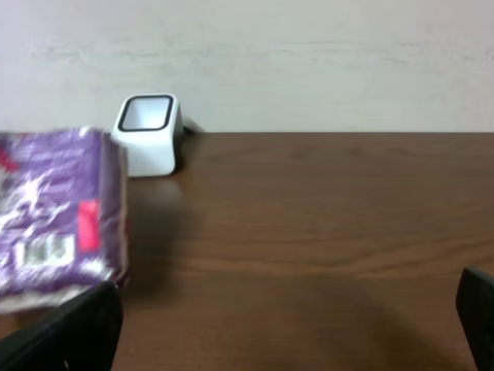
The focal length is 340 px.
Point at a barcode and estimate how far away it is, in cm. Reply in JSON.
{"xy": [47, 251], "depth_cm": 22.7}
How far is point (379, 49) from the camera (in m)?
0.531
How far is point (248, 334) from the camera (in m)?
0.264
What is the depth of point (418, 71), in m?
0.546
